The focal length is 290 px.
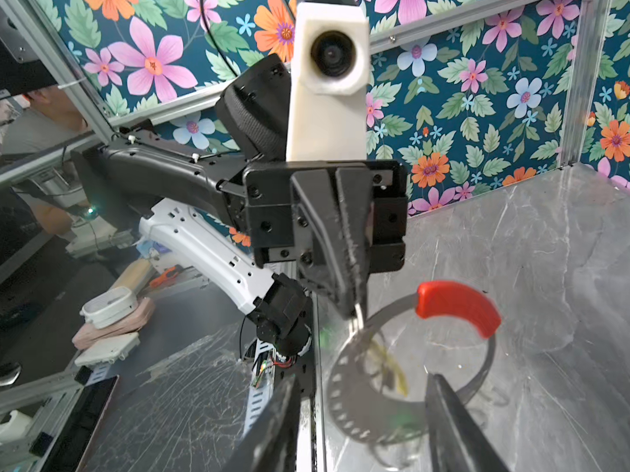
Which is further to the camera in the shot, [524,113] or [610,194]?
[524,113]

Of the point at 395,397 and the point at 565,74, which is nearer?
the point at 395,397

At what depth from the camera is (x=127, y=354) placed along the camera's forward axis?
712 mm

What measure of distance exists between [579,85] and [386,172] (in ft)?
2.515

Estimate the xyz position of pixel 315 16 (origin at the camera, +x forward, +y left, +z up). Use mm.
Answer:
(122, -1, 88)

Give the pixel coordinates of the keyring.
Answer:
(485, 367)

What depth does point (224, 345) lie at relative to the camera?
63.4cm

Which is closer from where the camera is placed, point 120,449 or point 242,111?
point 242,111

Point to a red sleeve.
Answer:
[457,306]

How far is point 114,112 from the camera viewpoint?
648mm

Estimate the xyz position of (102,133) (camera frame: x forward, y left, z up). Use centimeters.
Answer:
(63.9, 40.7, 19.1)

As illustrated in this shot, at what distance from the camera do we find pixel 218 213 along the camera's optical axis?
0.315m

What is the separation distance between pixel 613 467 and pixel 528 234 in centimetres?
37.9

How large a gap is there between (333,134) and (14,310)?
361.3 centimetres

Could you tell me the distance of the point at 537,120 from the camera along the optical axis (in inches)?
25.79

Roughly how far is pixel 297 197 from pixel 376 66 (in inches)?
22.10

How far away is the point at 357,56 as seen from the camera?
0.433 feet

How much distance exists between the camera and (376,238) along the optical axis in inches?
7.50

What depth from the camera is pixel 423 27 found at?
0.533 m
